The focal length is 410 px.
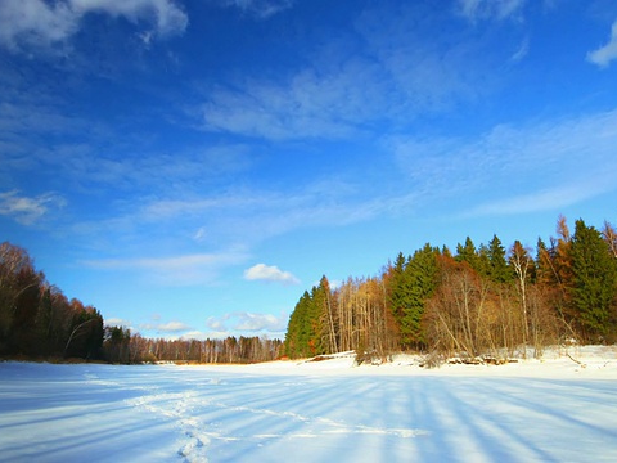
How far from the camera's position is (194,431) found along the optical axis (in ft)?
20.1

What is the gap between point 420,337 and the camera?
40.5 metres

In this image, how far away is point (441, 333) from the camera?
31.6 meters

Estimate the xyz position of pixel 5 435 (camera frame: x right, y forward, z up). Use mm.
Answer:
(-3701, 5224, -2503)

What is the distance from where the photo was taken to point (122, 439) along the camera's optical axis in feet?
18.1

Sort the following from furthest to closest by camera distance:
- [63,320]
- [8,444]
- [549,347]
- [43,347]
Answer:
[63,320] → [43,347] → [549,347] → [8,444]

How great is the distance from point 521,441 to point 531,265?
46.0 m

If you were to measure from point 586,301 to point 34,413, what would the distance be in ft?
120

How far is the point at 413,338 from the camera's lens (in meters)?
42.3

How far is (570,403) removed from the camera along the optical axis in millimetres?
8267

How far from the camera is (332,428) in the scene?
6.14 meters

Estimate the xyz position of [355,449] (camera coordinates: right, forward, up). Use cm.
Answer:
(55, 476, -253)

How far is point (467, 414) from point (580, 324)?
33628 mm

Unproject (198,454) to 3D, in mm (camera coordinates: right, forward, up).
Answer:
(-1208, 4633, -2478)

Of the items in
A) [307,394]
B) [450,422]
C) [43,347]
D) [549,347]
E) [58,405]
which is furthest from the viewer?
[43,347]

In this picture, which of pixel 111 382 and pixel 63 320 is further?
pixel 63 320

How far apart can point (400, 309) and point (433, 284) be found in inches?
255

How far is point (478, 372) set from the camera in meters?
23.5

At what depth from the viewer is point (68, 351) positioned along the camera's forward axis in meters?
56.5

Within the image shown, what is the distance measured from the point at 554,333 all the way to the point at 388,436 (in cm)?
3086

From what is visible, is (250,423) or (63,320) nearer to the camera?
(250,423)

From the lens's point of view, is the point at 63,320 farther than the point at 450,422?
Yes

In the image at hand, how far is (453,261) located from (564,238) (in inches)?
448
